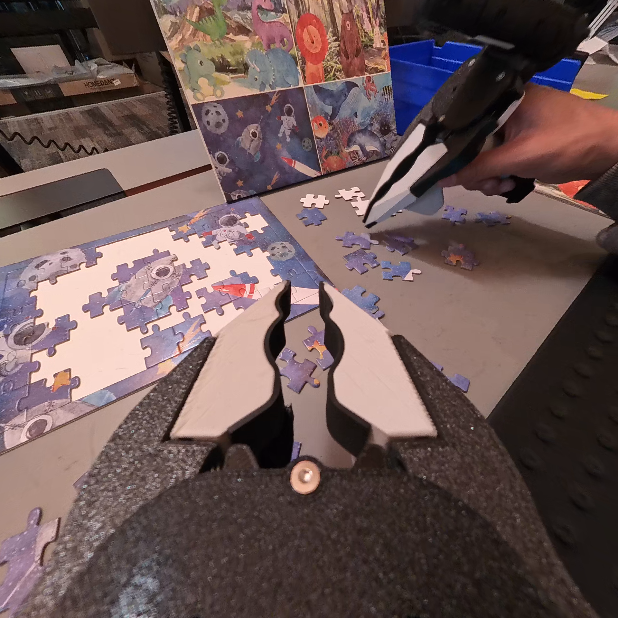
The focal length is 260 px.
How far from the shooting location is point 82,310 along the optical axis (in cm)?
24.2

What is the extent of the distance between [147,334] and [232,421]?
20.2 centimetres

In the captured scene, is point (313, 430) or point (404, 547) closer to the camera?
point (404, 547)

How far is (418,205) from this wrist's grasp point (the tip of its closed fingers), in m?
0.186

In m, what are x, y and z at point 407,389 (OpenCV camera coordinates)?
(0.028, 0.023, 0.074)

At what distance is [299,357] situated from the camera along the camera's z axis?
21.4cm

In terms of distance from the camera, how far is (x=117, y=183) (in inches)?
15.23

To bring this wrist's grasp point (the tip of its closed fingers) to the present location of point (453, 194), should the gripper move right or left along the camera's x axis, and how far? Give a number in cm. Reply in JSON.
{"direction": "right", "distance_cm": 20.2}

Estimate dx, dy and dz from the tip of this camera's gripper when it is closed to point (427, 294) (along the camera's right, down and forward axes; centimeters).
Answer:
(11.6, 0.1, 10.0)

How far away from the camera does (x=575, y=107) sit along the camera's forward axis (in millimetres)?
200

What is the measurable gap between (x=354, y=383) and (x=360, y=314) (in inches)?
1.44

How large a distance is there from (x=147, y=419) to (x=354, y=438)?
55 mm

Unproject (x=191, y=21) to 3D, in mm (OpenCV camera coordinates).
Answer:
(-127, -310, 280)

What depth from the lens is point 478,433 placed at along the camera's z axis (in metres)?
0.064

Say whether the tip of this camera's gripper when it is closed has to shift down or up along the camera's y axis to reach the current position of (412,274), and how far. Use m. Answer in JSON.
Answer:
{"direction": "up", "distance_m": 0.022}

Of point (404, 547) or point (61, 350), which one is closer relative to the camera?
point (404, 547)

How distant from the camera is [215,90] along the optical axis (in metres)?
0.305

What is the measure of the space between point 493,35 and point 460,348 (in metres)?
0.217

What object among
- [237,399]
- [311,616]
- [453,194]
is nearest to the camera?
[311,616]

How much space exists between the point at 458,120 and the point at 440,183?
5.2cm

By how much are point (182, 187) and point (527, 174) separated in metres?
0.410

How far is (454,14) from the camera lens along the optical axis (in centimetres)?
15.9

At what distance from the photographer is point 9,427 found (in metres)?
0.181

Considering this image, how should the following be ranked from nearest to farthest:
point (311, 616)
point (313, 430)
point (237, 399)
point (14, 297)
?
point (311, 616)
point (237, 399)
point (313, 430)
point (14, 297)

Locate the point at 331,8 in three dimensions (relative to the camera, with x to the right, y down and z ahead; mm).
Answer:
(29, -386, 333)

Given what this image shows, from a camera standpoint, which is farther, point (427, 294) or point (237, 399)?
point (427, 294)

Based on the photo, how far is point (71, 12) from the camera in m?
1.008
